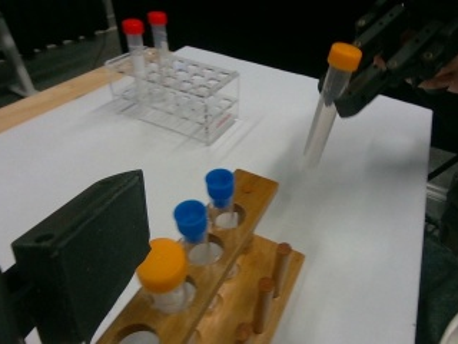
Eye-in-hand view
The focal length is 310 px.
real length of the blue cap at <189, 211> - 2 centimeters.
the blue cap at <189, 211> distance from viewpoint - 16 centimeters.
